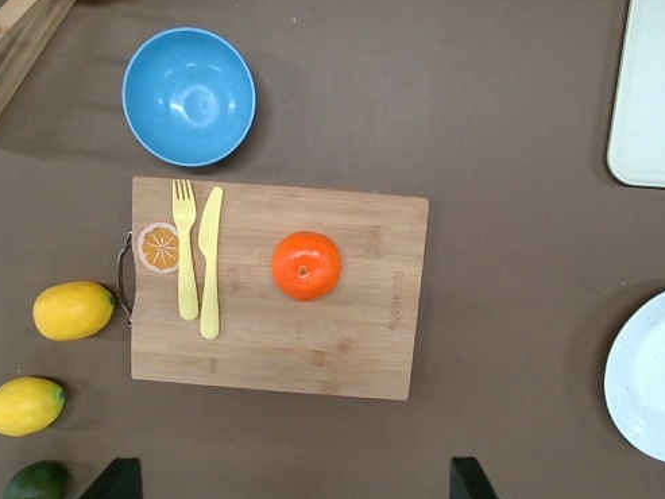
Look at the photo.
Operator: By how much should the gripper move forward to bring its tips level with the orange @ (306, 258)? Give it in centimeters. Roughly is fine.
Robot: 38 cm along the approach axis.
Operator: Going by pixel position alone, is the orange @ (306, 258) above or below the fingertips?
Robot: The orange @ (306, 258) appears above the fingertips in the photo.
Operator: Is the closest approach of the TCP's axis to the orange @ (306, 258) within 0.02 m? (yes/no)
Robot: No.
